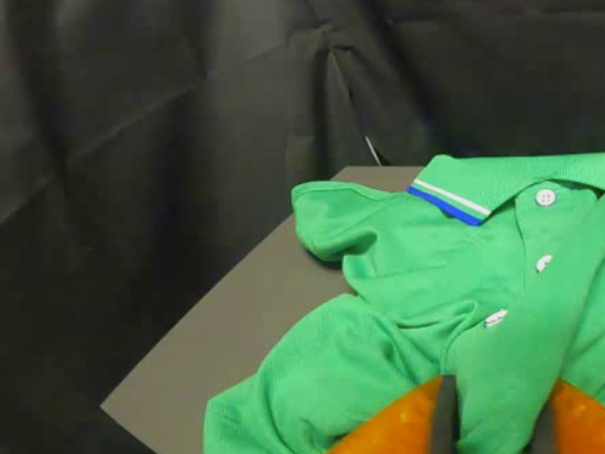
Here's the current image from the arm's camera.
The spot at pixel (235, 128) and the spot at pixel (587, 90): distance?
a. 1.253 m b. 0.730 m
b.
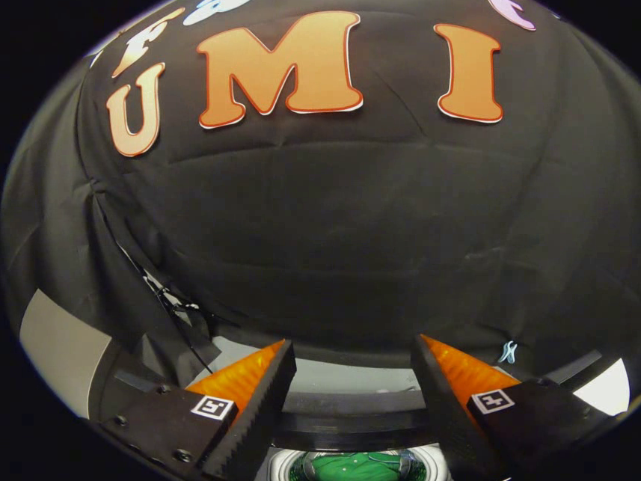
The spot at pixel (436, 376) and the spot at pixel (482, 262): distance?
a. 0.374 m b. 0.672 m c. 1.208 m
b.
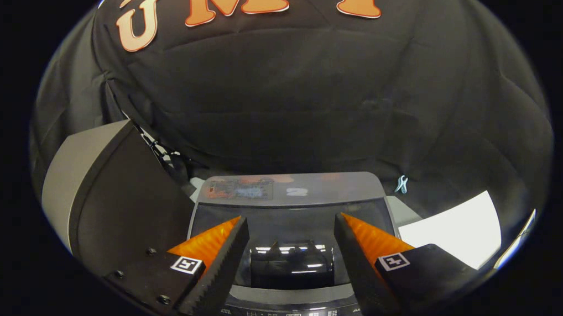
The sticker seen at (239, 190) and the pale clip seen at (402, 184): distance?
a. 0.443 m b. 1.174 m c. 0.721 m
b.
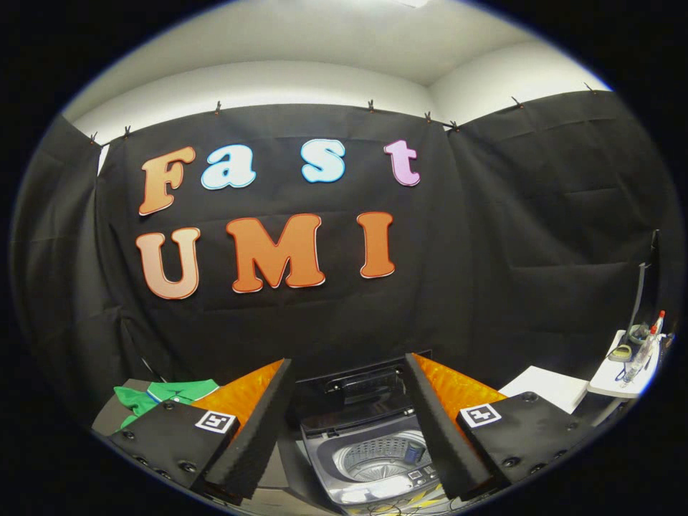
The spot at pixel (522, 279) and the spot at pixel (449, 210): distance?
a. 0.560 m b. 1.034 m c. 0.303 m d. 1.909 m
a.
